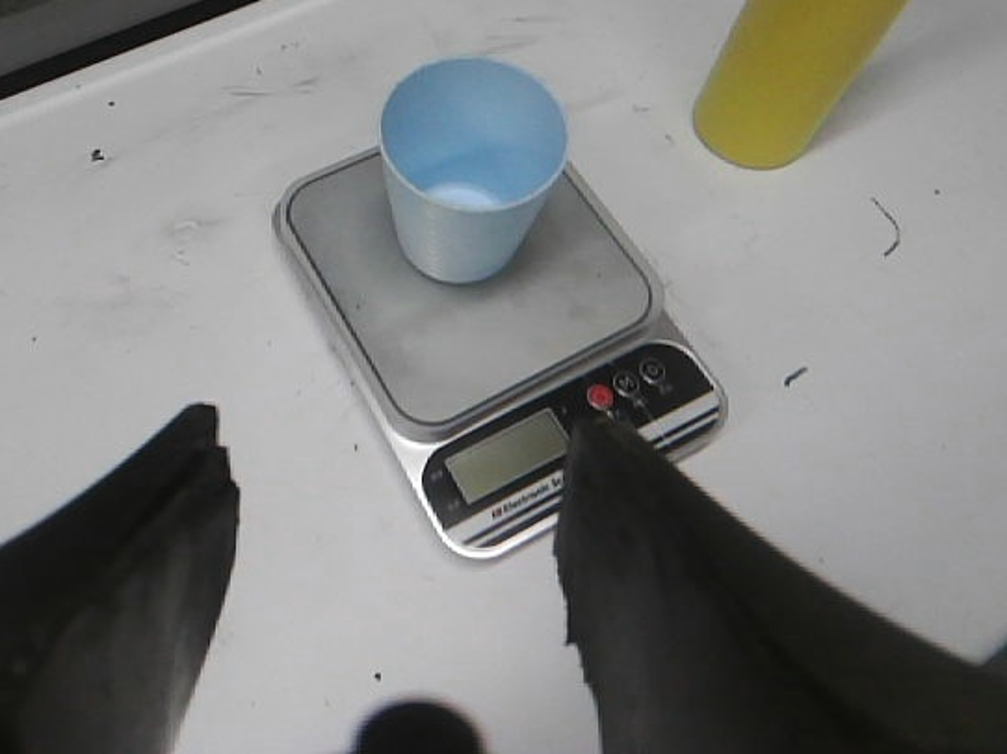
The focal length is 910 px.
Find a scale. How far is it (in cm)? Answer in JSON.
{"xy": [476, 374], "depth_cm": 39.6}
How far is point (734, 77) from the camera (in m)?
0.465
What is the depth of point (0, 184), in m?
0.477
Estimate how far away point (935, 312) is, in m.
0.459
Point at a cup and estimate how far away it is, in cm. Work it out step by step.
Position in the image: (472, 132)
Edges: (473, 58), (473, 281)
Size in pixels = 281 - 58 = 223 px
Physical size ≈ 9.7 cm
Distance = focal length * physical size / size in pixels = 910 * 9.7 / 223 = 39.6 cm
